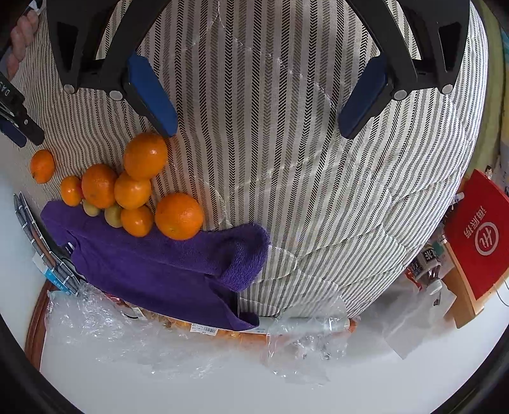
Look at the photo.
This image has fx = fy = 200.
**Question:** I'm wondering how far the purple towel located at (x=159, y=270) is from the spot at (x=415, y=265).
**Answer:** 42.9 cm

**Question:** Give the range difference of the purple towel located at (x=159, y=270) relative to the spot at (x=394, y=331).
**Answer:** -4.6 cm

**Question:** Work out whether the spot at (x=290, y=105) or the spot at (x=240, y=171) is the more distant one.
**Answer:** the spot at (x=240, y=171)

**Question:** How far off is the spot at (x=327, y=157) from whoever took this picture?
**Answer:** 12.8 cm

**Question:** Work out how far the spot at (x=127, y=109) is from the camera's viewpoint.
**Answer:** 10.9 cm

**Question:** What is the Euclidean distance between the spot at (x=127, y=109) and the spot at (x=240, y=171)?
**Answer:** 9.8 cm

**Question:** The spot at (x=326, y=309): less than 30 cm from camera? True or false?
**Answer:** true

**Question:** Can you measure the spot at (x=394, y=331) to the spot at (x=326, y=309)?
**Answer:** 27.2 cm

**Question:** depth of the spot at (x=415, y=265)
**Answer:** 25.6 cm

